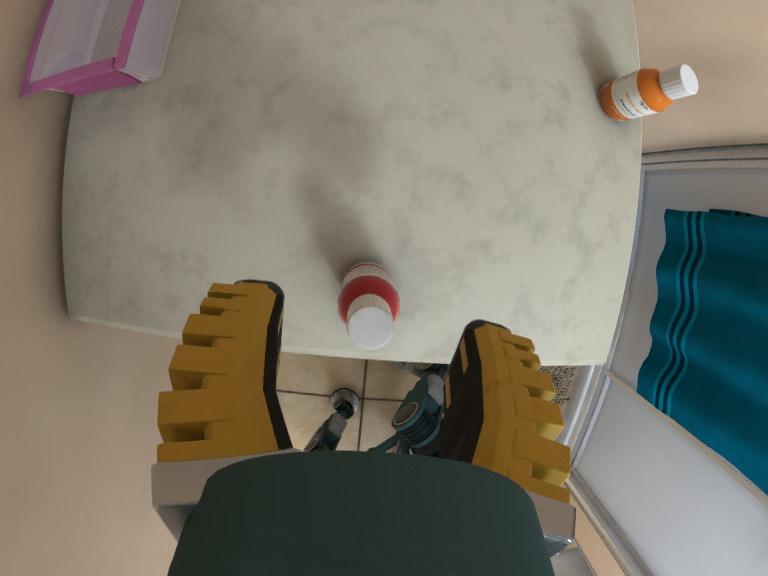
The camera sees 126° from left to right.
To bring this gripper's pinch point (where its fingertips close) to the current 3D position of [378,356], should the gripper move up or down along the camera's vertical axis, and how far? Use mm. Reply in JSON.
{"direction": "down", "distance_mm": 26}

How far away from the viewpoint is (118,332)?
31.3 centimetres

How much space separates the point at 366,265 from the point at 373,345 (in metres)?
0.069

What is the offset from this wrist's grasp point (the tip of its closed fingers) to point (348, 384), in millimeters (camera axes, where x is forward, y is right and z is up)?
(954, -107, -282)

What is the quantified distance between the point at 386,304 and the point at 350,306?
0.017m

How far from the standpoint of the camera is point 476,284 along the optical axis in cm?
23.3

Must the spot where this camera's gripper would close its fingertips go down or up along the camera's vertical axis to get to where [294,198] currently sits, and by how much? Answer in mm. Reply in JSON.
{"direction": "up", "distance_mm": 80}

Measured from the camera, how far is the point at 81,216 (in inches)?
7.90

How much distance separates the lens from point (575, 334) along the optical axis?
248mm

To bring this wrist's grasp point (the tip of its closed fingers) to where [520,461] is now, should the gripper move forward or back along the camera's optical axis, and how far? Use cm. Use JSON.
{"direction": "back", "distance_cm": 5.1}

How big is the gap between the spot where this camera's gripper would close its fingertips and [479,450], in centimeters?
5.5

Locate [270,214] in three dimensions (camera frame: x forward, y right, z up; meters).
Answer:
(0.214, -0.073, 0.047)

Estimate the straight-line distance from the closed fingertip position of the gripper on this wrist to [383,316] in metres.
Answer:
0.032

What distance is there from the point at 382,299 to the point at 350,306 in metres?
0.015

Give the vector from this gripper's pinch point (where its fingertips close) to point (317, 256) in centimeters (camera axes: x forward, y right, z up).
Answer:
(10.6, -3.8, 4.3)

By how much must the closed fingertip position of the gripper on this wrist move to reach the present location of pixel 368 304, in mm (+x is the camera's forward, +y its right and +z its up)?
(30, -2, 16)

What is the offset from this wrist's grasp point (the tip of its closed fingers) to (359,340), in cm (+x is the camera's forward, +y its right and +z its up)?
(3.2, -0.6, 0.0)

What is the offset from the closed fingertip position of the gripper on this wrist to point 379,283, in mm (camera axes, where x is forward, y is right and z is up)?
(57, 3, 25)

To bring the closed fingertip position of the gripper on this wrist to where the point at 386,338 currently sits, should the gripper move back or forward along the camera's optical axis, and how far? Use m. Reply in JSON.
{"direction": "forward", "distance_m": 0.032}

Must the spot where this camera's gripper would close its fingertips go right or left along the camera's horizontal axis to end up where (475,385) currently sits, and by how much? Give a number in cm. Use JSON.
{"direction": "right", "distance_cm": 3.0}
